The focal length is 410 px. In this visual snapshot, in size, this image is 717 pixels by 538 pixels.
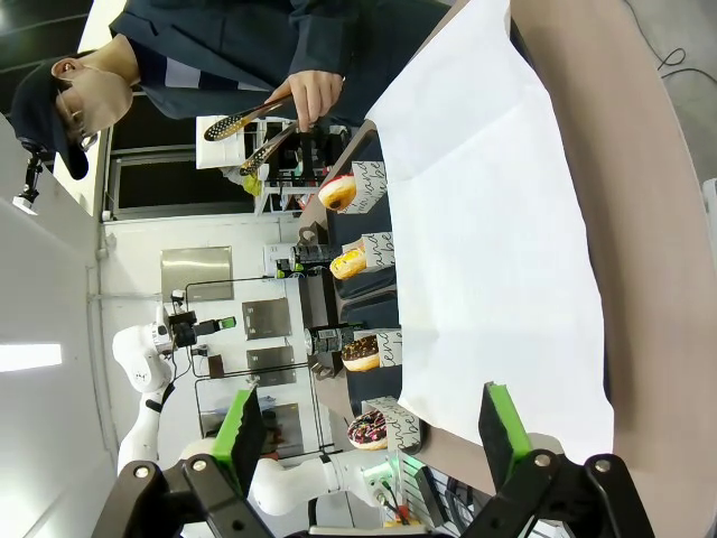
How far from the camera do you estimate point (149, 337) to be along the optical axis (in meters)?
0.92

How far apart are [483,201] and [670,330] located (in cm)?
22.8

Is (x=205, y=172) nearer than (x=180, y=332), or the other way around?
(x=180, y=332)

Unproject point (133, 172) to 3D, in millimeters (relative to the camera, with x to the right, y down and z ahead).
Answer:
(-2429, -1130, 3810)

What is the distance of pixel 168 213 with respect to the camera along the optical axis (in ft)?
12.76

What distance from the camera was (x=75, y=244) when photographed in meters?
3.07

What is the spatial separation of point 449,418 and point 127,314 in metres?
4.01

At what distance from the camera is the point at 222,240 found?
13.323 ft

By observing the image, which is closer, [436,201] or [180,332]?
[436,201]

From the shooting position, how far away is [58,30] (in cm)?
286.7

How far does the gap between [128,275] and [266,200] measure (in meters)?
1.62

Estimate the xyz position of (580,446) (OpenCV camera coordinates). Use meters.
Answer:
(0.186, 0.142, 0.284)

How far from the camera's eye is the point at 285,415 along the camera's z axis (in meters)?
3.81

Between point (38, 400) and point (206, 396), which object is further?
point (206, 396)

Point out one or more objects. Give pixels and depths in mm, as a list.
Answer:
- white paper sheet (493, 224): 386 mm

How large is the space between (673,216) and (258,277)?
13.499 feet

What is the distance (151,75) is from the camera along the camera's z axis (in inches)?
23.73

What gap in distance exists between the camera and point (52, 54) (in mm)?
2849
